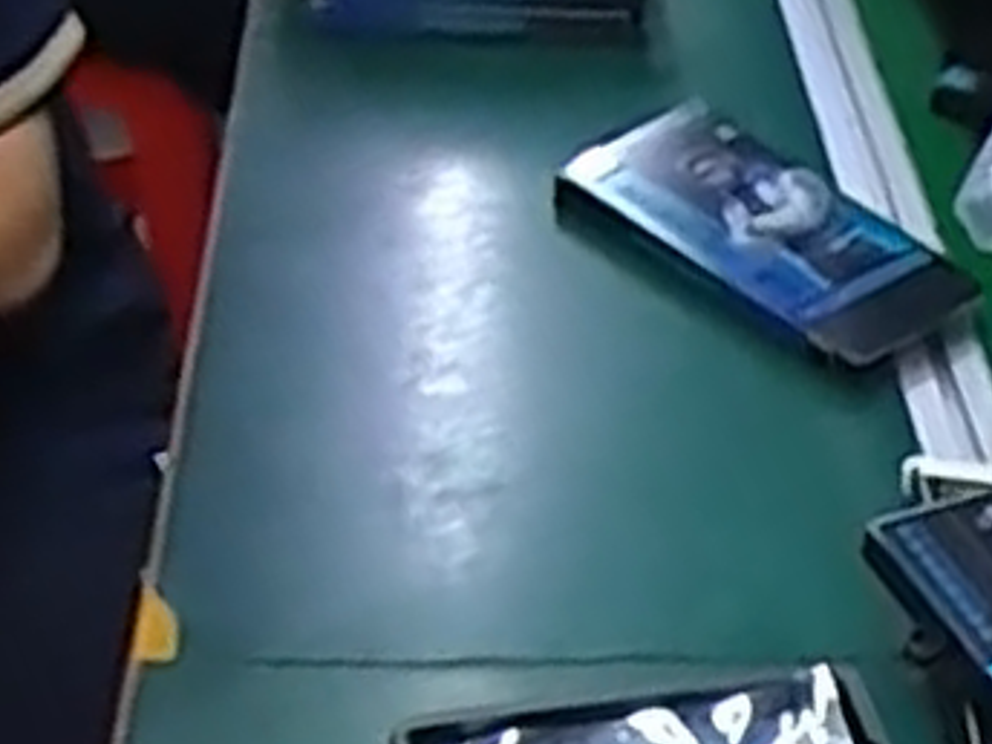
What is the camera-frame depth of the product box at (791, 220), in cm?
88.0
